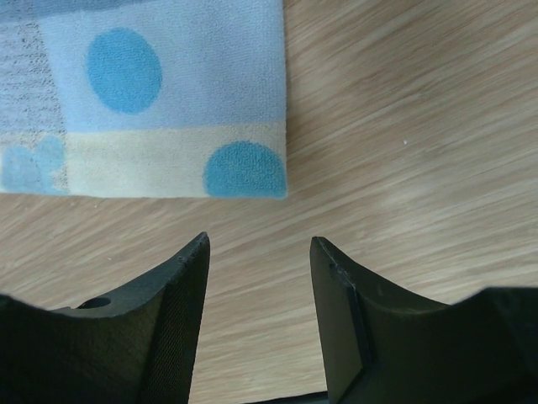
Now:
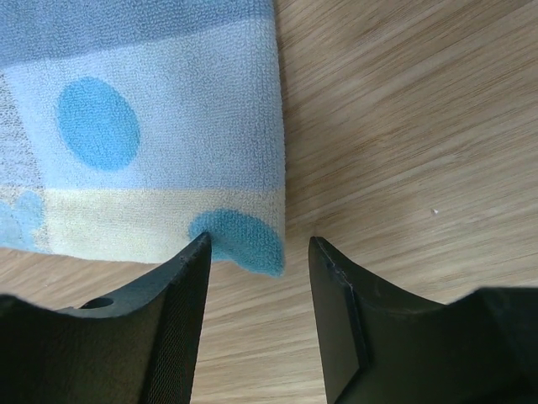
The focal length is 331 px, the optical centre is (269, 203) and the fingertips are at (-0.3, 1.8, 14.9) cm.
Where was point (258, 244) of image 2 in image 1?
[266, 168]
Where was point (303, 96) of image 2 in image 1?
[301, 47]
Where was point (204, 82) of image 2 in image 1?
[222, 31]
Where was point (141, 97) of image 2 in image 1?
[166, 44]
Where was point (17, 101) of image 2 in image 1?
[48, 49]
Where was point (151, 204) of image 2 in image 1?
[171, 141]
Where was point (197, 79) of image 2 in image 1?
[216, 29]
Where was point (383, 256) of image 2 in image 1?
[364, 183]
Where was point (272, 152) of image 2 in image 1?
[277, 90]
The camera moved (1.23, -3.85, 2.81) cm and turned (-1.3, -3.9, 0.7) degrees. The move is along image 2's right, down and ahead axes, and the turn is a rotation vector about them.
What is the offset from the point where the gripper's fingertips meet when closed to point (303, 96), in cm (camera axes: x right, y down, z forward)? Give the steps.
Same point in image 1: (301, 47)
Lens distortion: small
Without the rotation = (301, 47) rotated by (1.3, 3.9, -0.7) degrees = (322, 36)
Parallax in y = 36 − 96 = -60 px
Pixels from centre = 36 − 203 = -167 px
Depth = (focal length × move down − pixels from centre × move ahead) / parallax = (331 × (-3.85) − (-167) × 2.81) / (-60) = (-1274.35 − (-469.27)) / (-60) = -805.08 / (-60) = 13.4 cm
Right of the camera = (x − centre x) × depth / focal length = (303 − 269) × 13.4 / 331 = 1.4 cm
Down from the camera = (y − centre y) × depth / focal length = (96 − 203) × 13.4 / 331 = -4.3 cm
Offset = (right, down, depth) − fingertips = (1.4, -4.3, 13.4) − (-0.3, 1.8, 14.9) = (1.7, -6.1, -1.5) cm
Would the fingertips close on that exact spot? no
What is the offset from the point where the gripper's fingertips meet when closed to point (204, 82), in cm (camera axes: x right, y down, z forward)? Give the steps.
Same point in image 1: (222, 31)
Lens distortion: small
Without the rotation = (222, 31) rotated by (1.3, 3.9, -0.7) degrees = (242, 23)
Parallax in y = 23 − 82 = -59 px
Pixels from centre = 23 − 203 = -180 px
Depth = (focal length × move down − pixels from centre × move ahead) / parallax = (331 × (-3.85) − (-180) × 2.81) / (-59) = (-1274.35 − (-505.8)) / (-59) = -768.55 / (-59) = 13.0 cm
Right of the camera = (x − centre x) × depth / focal length = (204 − 269) × 13.0 / 331 = -2.6 cm
Down from the camera = (y − centre y) × depth / focal length = (82 − 203) × 13.0 / 331 = -4.8 cm
Offset = (right, down, depth) − fingertips = (-2.6, -4.8, 13.0) − (-0.3, 1.8, 14.9) = (-2.3, -6.6, -1.9) cm
Would the fingertips close on that exact spot? no
